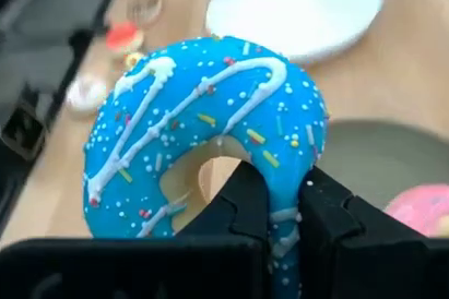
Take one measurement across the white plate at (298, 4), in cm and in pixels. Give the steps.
Actual span: about 19.3 cm
Opposite edges: (208, 8), (379, 8)
Apparent span = 379 - 208 = 171 px
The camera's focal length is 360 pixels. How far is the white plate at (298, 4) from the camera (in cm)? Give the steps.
Distance from the camera = focal length * actual span / apparent span = 360 * 19.3 / 171 = 40.6 cm
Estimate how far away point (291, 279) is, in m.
0.08
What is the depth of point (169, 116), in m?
0.09
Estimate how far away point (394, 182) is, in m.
0.25
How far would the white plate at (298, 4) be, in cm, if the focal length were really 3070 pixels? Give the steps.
Distance from the camera = focal length * actual span / apparent span = 3070 * 19.3 / 171 = 346.5 cm
